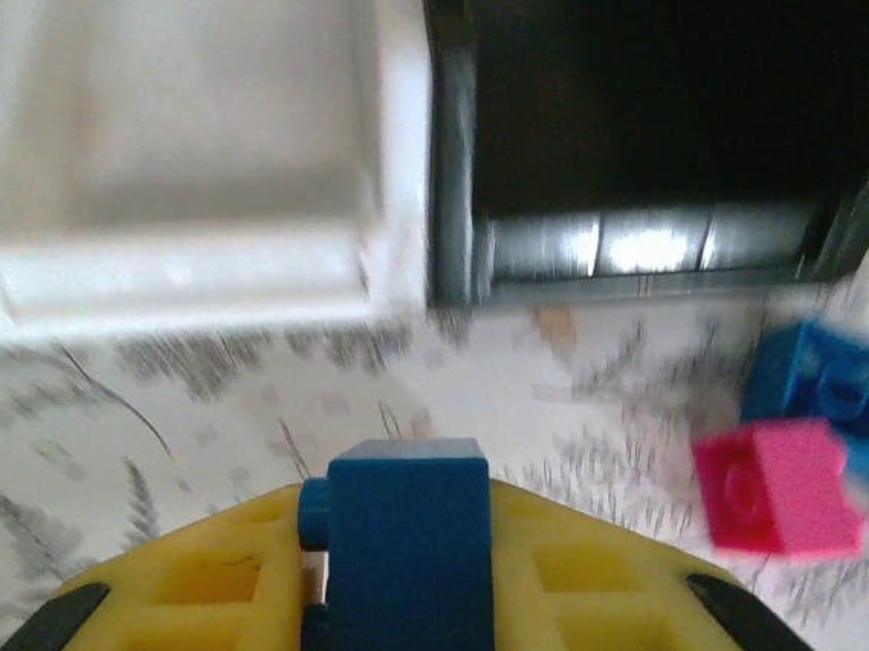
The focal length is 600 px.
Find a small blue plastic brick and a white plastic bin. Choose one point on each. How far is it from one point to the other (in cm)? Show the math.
Small blue plastic brick: pixel (405, 517), depth ≈ 6.8 cm
White plastic bin: pixel (182, 277), depth ≈ 14.9 cm
Difference across the image ≈ 6.1 cm
Depth difference = 14.9 - 6.8 = 8.1 cm
Total distance = √(difference across the image² + depth difference²) = √(6.1² + 8.1²) = 10.1 cm
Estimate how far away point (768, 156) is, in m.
0.179
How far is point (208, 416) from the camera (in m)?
0.175
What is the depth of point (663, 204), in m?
0.154
